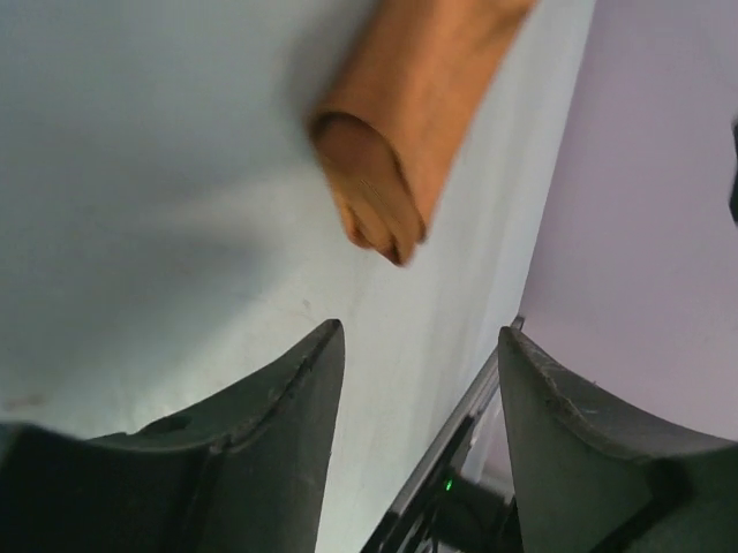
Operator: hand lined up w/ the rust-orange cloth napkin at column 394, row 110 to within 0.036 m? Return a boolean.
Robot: false
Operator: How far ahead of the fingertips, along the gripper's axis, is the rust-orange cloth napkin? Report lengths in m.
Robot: 0.041
